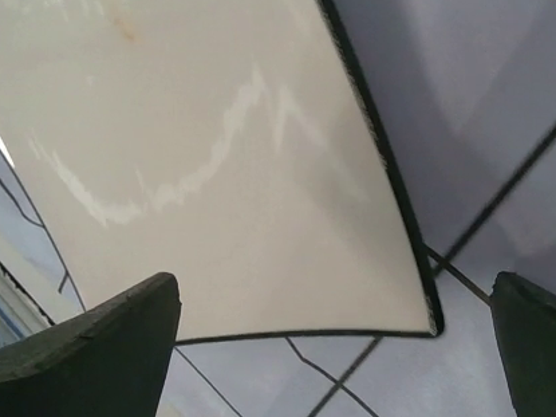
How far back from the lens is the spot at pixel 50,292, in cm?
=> about 37.1 cm
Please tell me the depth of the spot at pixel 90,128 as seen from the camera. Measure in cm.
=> about 24.3 cm
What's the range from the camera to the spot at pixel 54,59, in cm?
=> about 23.7 cm
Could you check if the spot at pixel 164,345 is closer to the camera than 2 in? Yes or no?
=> no
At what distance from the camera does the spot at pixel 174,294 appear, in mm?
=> about 149 mm
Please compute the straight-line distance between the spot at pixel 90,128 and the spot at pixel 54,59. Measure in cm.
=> about 3.1 cm
